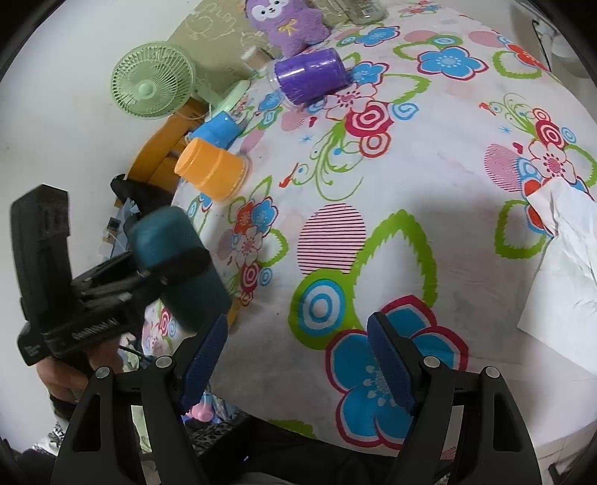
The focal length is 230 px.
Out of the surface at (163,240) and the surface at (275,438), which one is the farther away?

the surface at (275,438)

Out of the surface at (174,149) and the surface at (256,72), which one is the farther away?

the surface at (174,149)

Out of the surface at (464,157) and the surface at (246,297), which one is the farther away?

the surface at (246,297)

